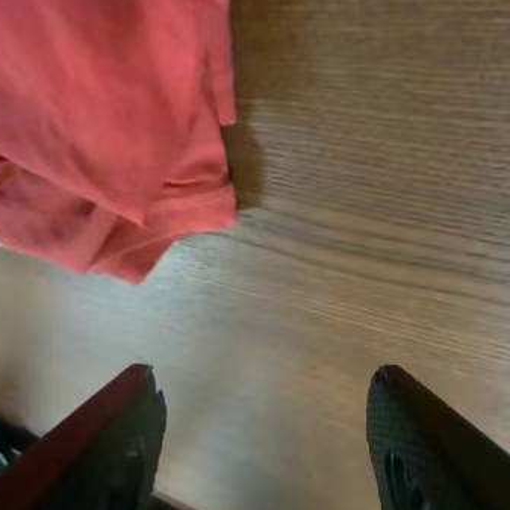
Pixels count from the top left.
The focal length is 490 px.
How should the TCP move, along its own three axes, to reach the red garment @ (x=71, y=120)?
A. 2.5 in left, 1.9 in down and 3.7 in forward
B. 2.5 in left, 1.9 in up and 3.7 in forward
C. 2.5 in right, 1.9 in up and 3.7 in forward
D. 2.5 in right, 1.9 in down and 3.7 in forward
B.
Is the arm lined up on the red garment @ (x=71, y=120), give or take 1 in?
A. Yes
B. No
B.
